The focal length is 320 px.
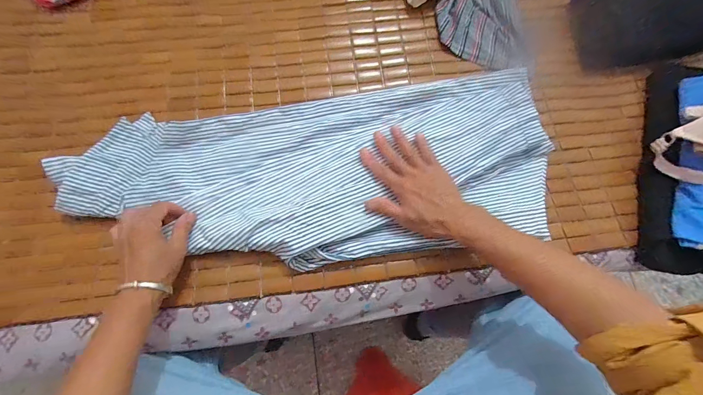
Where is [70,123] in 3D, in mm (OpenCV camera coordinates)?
(-421, -111, 486)

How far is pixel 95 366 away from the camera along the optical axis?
0.276m

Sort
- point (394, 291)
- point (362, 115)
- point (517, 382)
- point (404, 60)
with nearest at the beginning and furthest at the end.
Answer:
point (517, 382) < point (394, 291) < point (362, 115) < point (404, 60)

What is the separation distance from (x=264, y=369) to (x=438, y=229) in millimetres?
657

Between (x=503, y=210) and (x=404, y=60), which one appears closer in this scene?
(x=503, y=210)

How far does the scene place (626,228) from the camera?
0.451 m

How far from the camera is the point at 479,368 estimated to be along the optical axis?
15.50 inches

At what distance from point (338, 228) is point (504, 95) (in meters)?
0.303

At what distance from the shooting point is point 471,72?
0.517 m

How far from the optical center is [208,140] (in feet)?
1.513

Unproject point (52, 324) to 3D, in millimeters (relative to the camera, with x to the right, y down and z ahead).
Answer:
(-353, 150, 382)

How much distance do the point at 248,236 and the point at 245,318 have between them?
0.105m

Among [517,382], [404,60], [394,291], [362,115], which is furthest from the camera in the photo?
[404,60]

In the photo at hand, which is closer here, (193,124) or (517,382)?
(517,382)

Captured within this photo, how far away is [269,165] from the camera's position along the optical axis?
0.458 meters

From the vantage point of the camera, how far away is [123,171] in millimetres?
442

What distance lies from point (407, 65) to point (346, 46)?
0.342ft

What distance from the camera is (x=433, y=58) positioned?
1.730ft

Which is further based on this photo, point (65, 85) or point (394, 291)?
point (65, 85)

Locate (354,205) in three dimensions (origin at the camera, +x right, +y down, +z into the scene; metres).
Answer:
(0.004, 0.010, 0.428)

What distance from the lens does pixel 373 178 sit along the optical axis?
43.6cm

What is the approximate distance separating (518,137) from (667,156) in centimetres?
21.6

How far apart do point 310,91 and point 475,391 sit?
466mm
